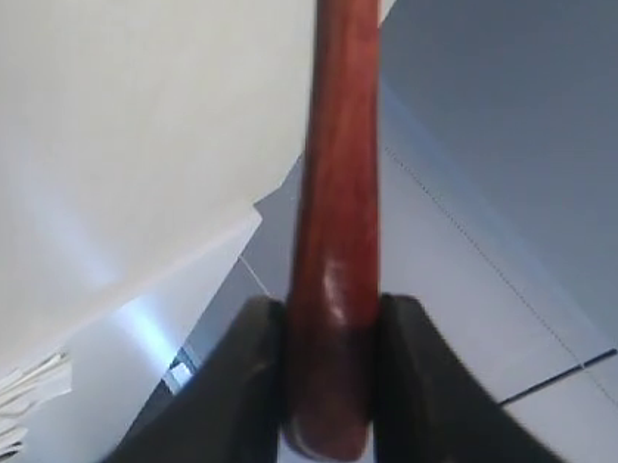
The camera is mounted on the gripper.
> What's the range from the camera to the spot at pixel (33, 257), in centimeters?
43.4
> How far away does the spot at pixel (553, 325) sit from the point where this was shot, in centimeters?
96.9
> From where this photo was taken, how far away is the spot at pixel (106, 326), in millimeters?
643
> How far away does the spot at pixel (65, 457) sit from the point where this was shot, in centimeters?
109.2
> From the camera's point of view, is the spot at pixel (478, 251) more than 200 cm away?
nope
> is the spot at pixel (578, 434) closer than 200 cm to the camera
yep
